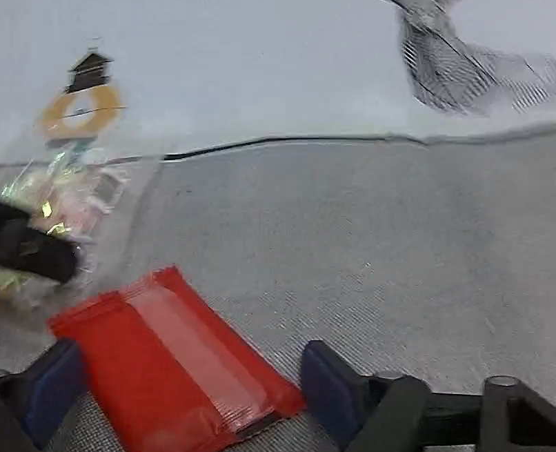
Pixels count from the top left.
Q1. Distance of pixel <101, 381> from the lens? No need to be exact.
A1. 6 inches

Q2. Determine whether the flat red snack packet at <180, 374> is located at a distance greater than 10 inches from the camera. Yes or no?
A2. no

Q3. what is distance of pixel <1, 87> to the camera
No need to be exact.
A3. 13 inches

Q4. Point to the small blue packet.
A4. no small blue packet visible

